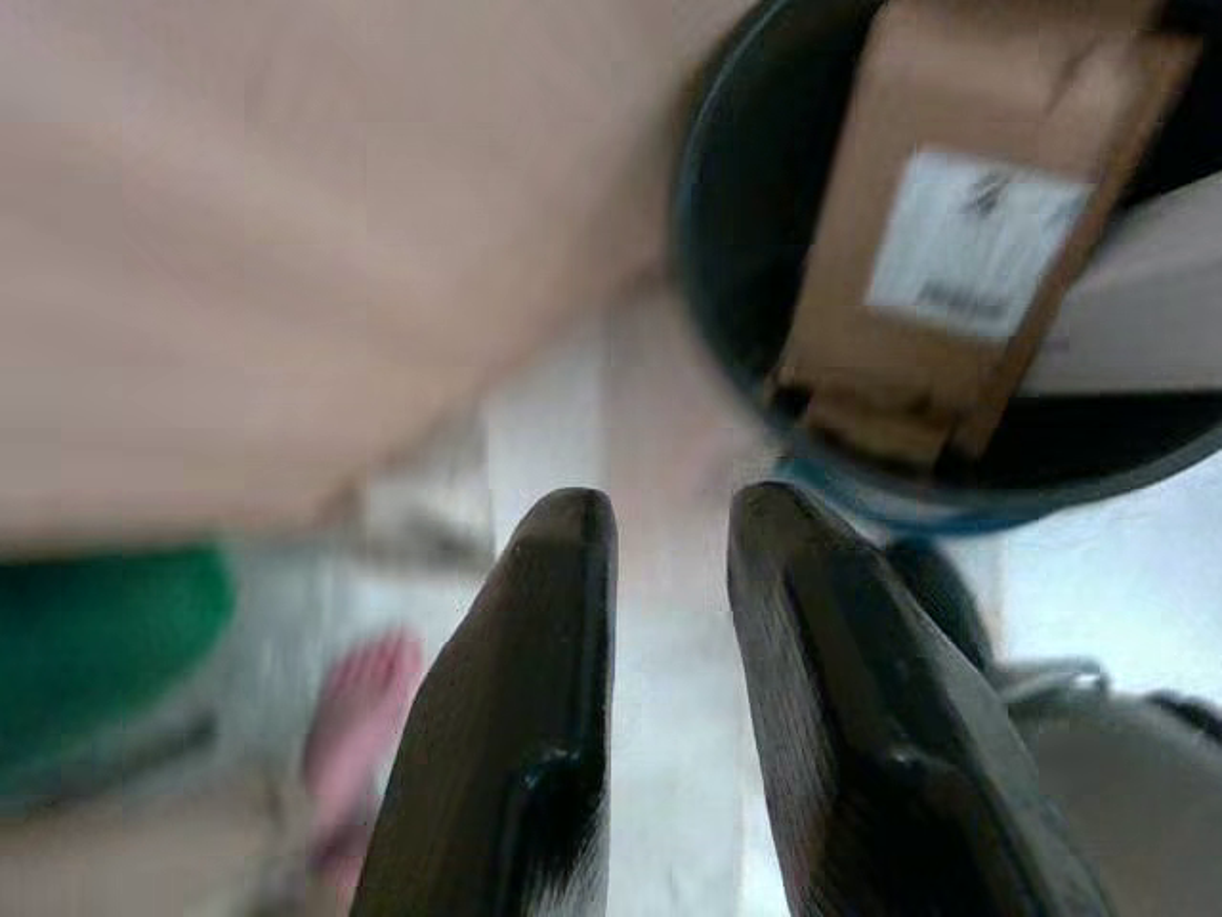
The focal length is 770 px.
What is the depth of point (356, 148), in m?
0.303
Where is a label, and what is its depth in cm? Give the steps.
Pixel: (978, 228)
Opposite edges: (953, 331), (1001, 163)
Size in pixels = √((1001 − 953)² + (331 − 163)²) = 175 px
Actual size ≈ 8.9 cm
Distance = focal length × actual size / size in pixels = 770 × 8.9 / 175 = 39.2 cm
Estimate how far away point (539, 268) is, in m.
0.497
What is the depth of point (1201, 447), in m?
0.302
